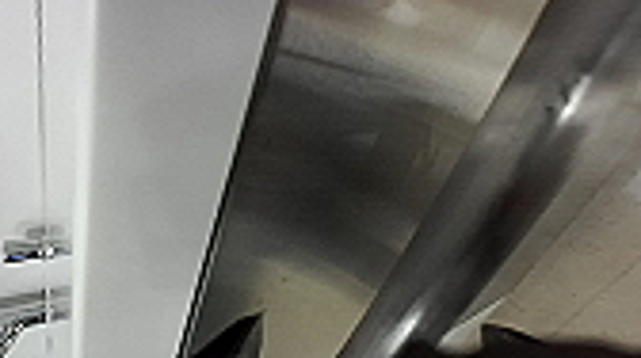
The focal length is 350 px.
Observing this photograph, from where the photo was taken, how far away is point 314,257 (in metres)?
0.18

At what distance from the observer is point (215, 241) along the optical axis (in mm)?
129

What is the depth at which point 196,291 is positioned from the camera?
0.13m

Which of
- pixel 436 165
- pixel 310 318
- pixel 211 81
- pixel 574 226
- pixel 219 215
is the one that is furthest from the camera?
pixel 574 226

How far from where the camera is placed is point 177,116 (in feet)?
0.34

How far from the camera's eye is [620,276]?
720 mm

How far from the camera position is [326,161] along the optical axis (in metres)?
0.14

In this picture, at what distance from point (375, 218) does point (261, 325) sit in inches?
3.32

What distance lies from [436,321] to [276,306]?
0.288 feet

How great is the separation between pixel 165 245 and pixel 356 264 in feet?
0.40

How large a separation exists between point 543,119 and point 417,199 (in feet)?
0.24

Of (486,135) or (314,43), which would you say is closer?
(314,43)

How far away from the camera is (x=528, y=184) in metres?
0.14

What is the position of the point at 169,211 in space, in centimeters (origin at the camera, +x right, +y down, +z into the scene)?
(-4.5, 1.0, 10.4)

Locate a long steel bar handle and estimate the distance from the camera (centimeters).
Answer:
(478, 207), 14.1 centimeters

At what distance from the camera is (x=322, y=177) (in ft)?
0.49

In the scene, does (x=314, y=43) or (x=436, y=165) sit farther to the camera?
(x=436, y=165)

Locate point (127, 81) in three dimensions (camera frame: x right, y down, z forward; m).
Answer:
(-0.052, -0.026, 0.093)
